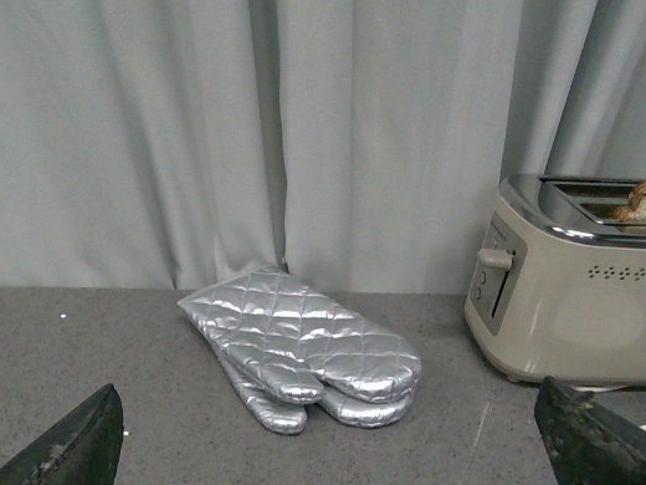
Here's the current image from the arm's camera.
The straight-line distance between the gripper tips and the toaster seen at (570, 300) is 0.44 metres.
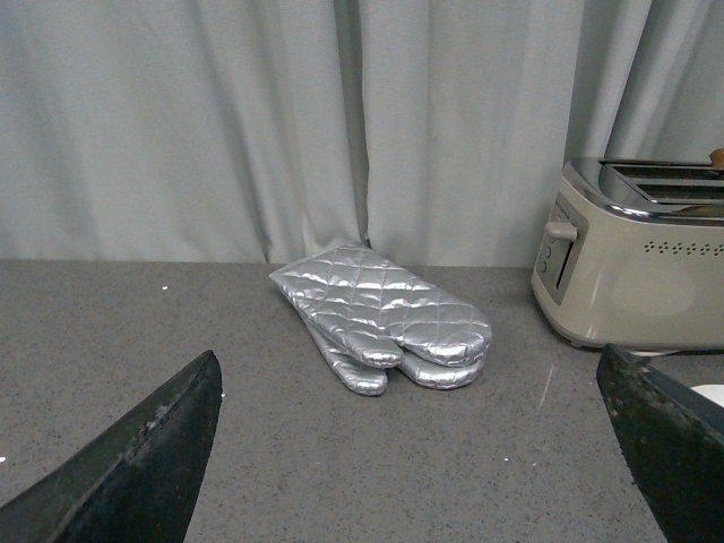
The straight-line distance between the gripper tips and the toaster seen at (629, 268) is 0.44 metres.
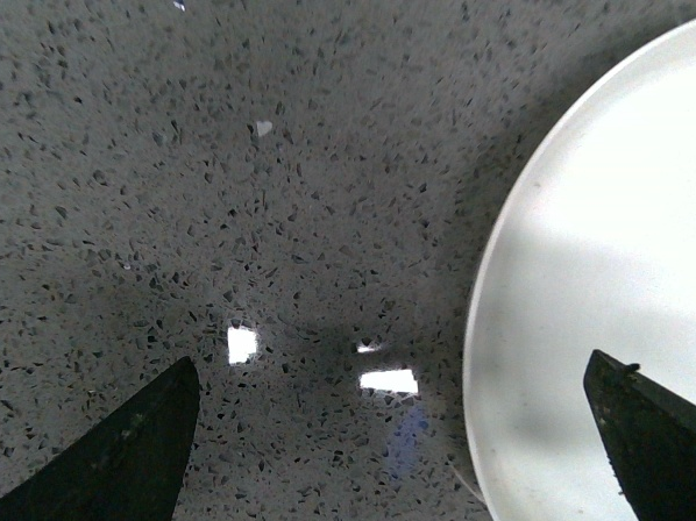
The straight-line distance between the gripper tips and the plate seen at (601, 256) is 0.08 metres.
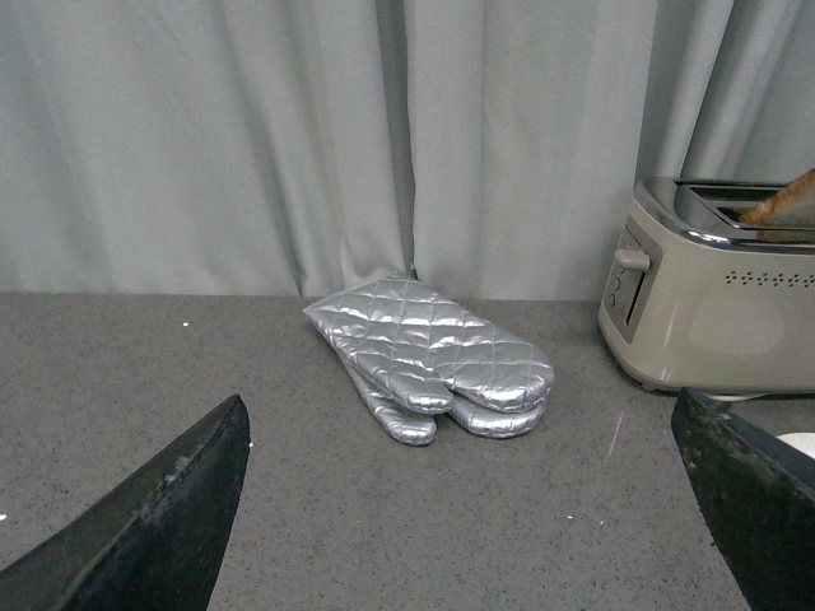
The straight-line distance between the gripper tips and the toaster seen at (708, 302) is 0.44 metres.
